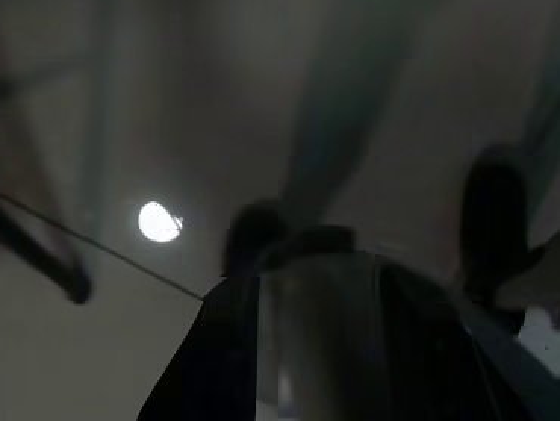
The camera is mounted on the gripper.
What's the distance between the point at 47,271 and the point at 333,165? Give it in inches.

12

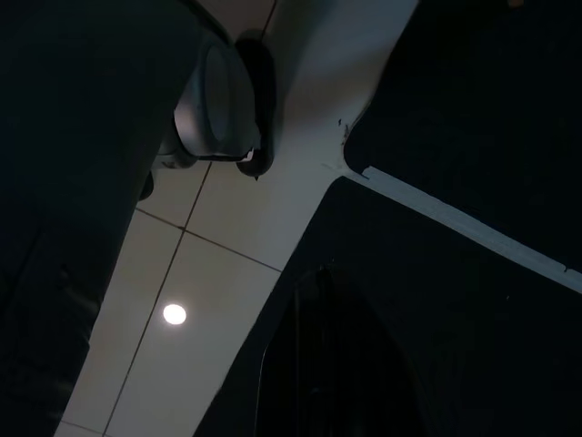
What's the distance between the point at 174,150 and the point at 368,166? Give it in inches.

15

